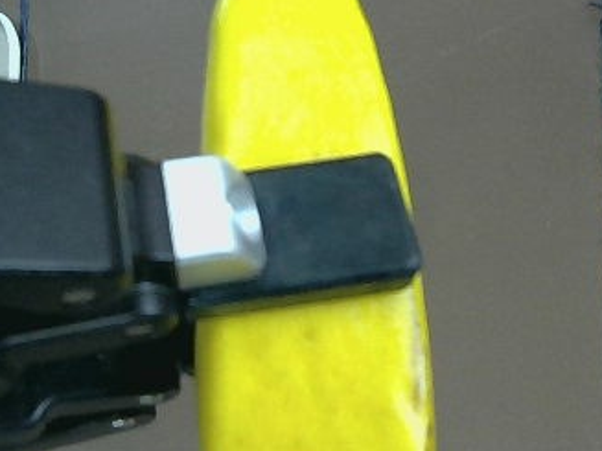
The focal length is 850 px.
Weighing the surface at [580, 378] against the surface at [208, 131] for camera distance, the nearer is the surface at [208, 131].
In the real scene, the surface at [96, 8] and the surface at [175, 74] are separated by 8.8 centimeters, point to point.
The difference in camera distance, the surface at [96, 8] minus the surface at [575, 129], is 16.7 centimeters.
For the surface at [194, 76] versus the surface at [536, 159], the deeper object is the surface at [194, 76].
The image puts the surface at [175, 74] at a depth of 50.9 centimeters.
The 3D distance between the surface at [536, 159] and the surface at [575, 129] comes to 2.1 centimeters.
